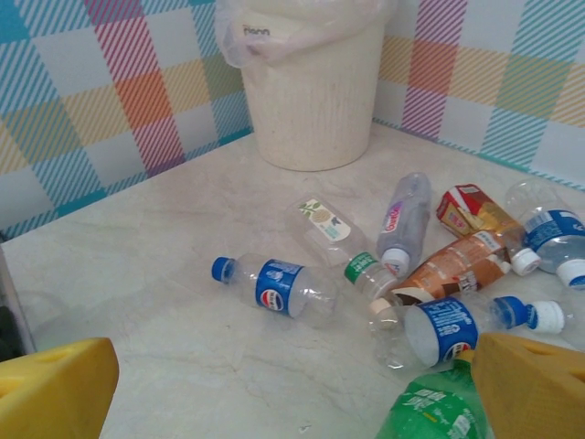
(1) What's the depth of the spot at pixel column 466, row 46 in this frame?
a: 0.900 meters
b: 0.611 meters
Solution: b
(2) Estimate the camera's range to the spot at pixel column 354, row 401.
a: 0.069 meters
b: 0.331 meters
c: 0.152 meters
Solution: b
(3) How much distance separates the camera from the spot at pixel column 469, row 264?
a: 0.598 meters
b: 0.378 meters
Solution: b
(4) Between the spot at pixel column 354, row 401 and the spot at pixel column 552, row 106, what's the distance?
a: 1.188 meters
b: 0.544 meters
c: 0.804 meters
d: 0.368 meters
Solution: b
(5) What is the distance between the camera and the spot at pixel column 260, row 421?
a: 0.152 meters
b: 0.072 meters
c: 0.325 meters
Solution: c
(6) Camera-to-spot at pixel column 552, row 106 range?
a: 0.557 meters
b: 0.395 meters
Solution: a
(7) How far is the spot at pixel column 466, row 46 from the spot at pixel column 469, row 264?
a: 0.433 meters
b: 0.137 meters
c: 0.243 meters
Solution: a
